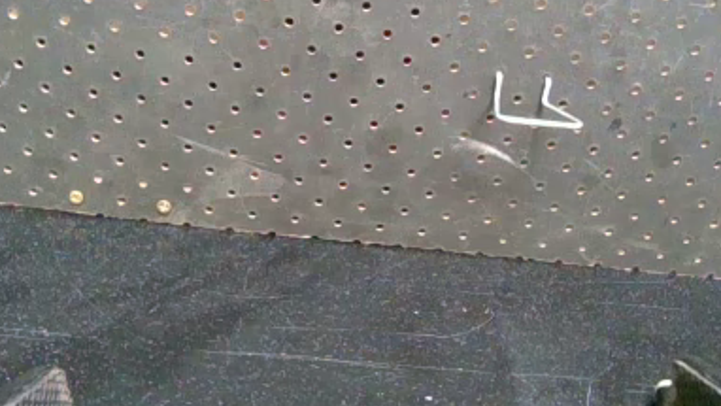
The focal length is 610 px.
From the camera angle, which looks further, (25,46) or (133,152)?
(133,152)

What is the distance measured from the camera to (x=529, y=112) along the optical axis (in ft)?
1.13

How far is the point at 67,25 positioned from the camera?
31.6 cm

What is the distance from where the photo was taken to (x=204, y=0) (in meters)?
0.31

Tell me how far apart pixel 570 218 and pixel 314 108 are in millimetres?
171

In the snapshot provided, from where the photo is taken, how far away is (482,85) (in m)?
0.34

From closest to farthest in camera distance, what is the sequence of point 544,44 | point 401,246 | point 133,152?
point 544,44, point 133,152, point 401,246

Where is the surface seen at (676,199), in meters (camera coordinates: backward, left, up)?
(-0.373, -0.192, 0.003)

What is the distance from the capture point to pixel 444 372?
30.6cm

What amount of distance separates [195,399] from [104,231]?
137 millimetres

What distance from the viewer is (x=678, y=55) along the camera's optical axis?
331mm

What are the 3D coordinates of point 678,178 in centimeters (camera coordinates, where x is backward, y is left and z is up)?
(-36.7, -19.0, 1.5)

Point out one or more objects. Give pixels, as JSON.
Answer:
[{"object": "hook", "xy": [535, 121]}]

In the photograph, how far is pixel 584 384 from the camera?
0.31 m

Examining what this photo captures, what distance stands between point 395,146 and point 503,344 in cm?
12.3

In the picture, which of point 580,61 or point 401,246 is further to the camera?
point 401,246

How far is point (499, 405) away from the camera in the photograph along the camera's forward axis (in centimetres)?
29.4

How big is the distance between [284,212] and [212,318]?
83 mm
